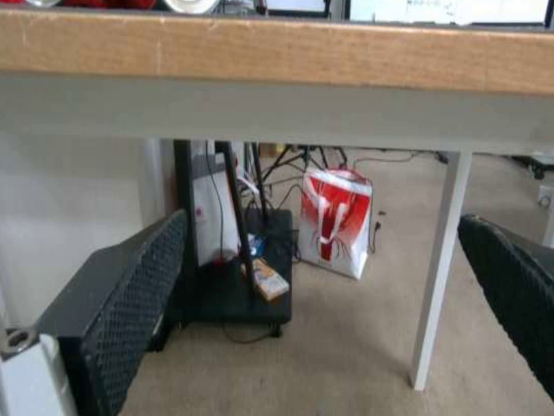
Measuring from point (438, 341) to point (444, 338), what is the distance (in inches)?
1.13

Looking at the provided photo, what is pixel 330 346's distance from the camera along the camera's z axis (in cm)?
106.2

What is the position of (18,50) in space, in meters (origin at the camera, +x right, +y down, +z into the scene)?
(-0.122, -0.056, 0.160)

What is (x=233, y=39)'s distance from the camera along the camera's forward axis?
15.2 centimetres

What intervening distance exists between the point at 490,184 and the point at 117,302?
2.688 metres

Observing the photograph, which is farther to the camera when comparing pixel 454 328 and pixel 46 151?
pixel 454 328

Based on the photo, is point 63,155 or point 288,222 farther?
point 288,222

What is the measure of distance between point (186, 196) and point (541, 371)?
1.000m

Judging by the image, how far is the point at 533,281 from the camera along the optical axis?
0.083 m

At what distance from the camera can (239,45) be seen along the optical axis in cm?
15.2

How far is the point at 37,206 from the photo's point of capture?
911 mm

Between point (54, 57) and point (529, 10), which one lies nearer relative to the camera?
point (54, 57)

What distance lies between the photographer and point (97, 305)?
7.1cm

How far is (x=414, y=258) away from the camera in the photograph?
1.484m

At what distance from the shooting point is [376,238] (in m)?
1.626

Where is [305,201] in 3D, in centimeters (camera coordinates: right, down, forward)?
(12.2, -1.9, 136.7)

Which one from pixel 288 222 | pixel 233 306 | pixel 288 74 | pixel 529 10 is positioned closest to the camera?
pixel 288 74

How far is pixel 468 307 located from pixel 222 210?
0.950 meters

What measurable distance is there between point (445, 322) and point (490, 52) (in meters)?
1.176

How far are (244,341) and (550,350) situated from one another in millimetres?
1053

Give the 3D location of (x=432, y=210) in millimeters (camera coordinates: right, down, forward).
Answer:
(913, 13, 1888)

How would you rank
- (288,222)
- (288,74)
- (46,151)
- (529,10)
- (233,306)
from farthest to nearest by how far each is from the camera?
(529,10)
(288,222)
(233,306)
(46,151)
(288,74)

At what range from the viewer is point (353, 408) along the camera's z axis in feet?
2.900
